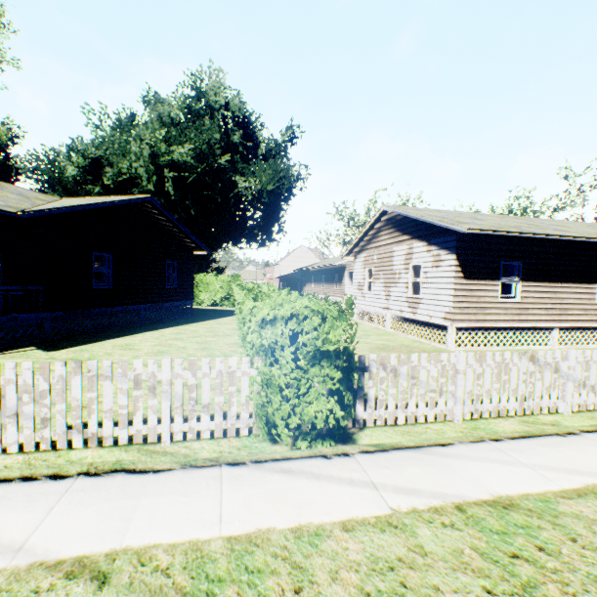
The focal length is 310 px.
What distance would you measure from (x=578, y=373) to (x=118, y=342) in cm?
1374

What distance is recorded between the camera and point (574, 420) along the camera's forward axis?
19.5 feet

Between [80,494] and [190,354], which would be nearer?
[80,494]

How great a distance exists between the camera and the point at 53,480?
3596mm

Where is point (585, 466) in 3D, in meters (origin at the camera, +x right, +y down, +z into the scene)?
(3.89, 2.28, 4.21)

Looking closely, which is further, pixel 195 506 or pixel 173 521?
pixel 195 506

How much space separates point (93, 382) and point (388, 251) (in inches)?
607

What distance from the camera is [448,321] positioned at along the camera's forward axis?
12.3m

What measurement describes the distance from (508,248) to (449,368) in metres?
9.56

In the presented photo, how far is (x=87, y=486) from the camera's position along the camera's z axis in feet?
11.5

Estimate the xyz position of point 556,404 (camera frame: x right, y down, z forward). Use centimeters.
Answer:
(511, 210, 617)

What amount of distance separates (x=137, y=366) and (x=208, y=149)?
3786cm

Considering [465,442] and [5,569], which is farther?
[465,442]

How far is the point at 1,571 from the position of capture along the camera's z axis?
8.09 ft

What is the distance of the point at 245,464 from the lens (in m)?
4.02

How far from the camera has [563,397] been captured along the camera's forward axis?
20.2 feet

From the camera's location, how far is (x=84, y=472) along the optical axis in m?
3.76

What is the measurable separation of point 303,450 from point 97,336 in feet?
39.8

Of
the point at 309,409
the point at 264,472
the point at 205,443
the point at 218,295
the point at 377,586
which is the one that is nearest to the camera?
the point at 377,586

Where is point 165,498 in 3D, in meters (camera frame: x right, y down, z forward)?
(-1.44, 2.17, 3.35)

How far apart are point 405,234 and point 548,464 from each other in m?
12.7

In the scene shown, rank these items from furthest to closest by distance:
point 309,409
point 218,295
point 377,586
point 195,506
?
point 218,295 > point 309,409 > point 195,506 > point 377,586

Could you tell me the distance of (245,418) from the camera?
15.9 feet
